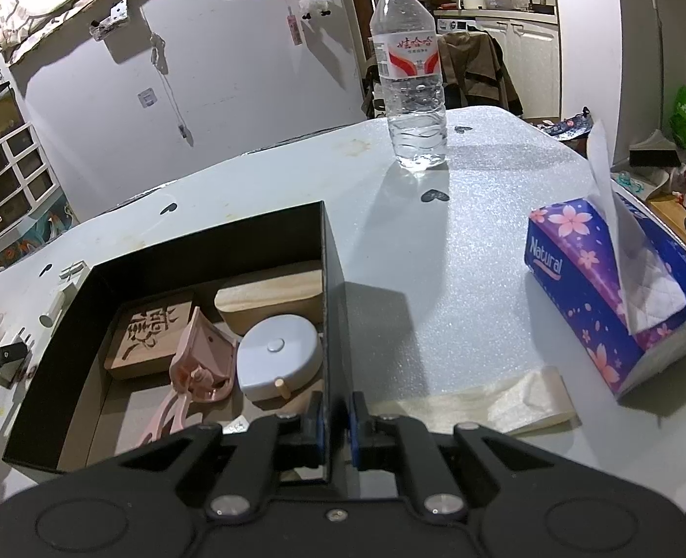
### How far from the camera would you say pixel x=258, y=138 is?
I'd estimate 110 cm.

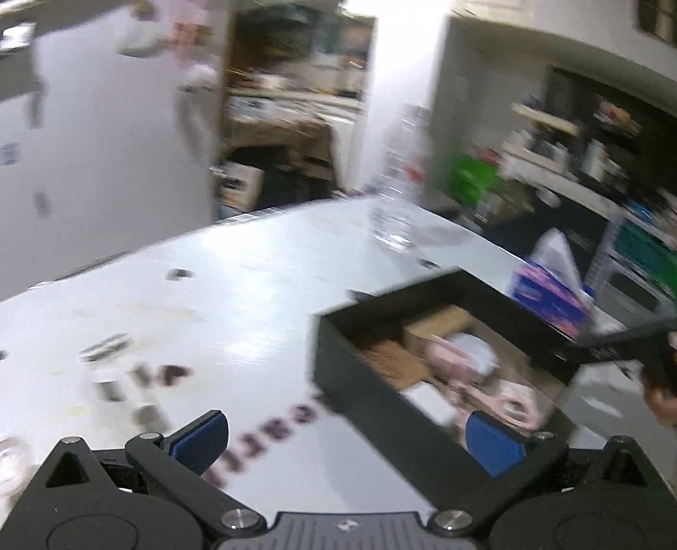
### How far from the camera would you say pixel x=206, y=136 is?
I'd estimate 106 cm.

